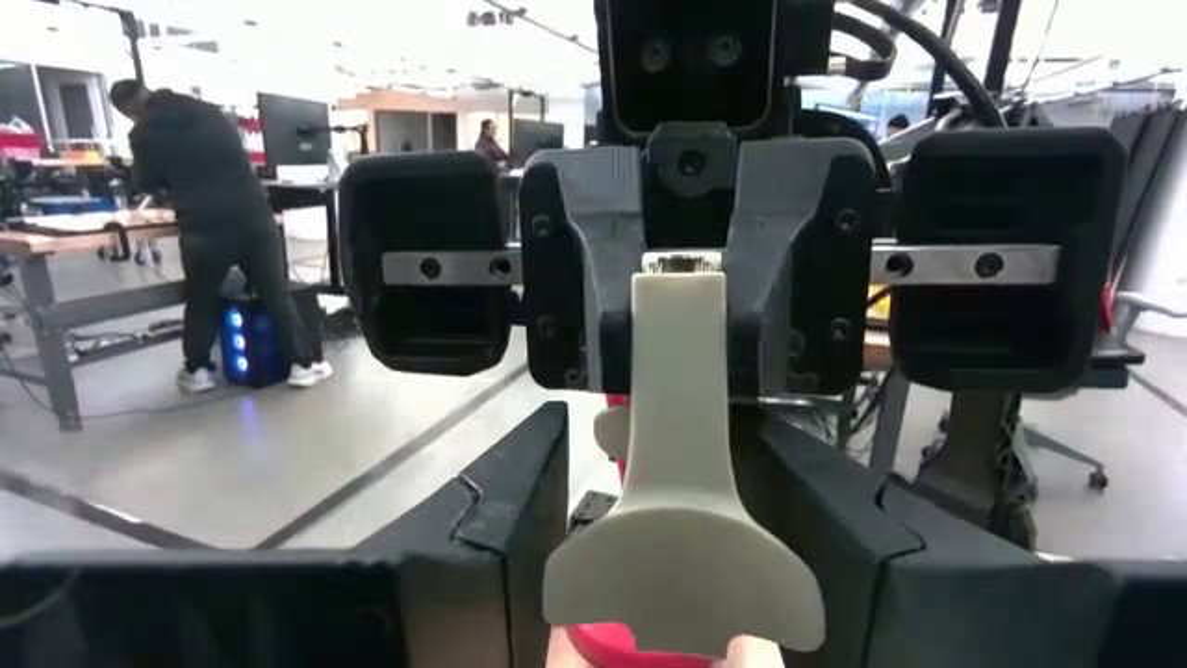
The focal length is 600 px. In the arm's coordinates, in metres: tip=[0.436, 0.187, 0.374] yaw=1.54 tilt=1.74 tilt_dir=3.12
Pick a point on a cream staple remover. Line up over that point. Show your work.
Cream staple remover: at (677, 485)
Going straight down, the gripper lands at: (653, 444)
Error right in the image ≈ 0.000 m
Error up in the image ≈ -0.034 m
Image right, in the arm's axes = (cos(yaw), sin(yaw)) = (cos(1.54), sin(1.54)) = (0.031, 1.000)
Image up, in the arm's axes = (-sin(yaw), cos(yaw)) = (-1.000, 0.031)
Move = error right * image right + error up * image up = 0.000 * (0.031, 1.000) + (-0.034) * (-1.000, 0.031) = (0.034, -0.001) m
Goal = tip + move = (0.436, 0.187) + (0.034, -0.001) = (0.470, 0.186) m
Distance to move = sqrt(0.034^2 + (-0.001)^2) = 0.034 m
Lined up already (within 0.02 m)? 0.034 >= 0.02, so no
